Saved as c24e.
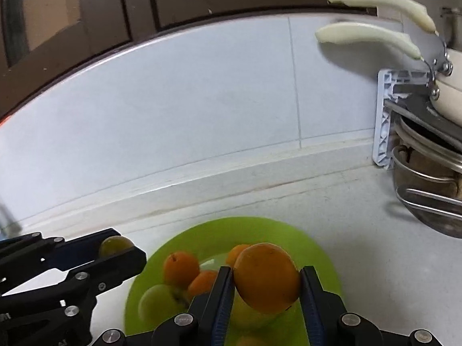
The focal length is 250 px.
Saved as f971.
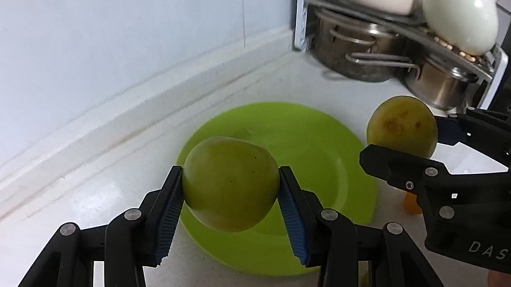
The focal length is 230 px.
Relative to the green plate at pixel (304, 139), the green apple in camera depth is closer.
